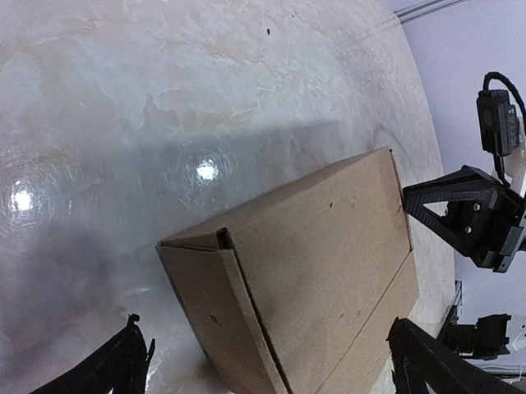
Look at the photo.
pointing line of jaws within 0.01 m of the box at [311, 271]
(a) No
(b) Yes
a
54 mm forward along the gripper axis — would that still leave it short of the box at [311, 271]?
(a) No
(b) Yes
a
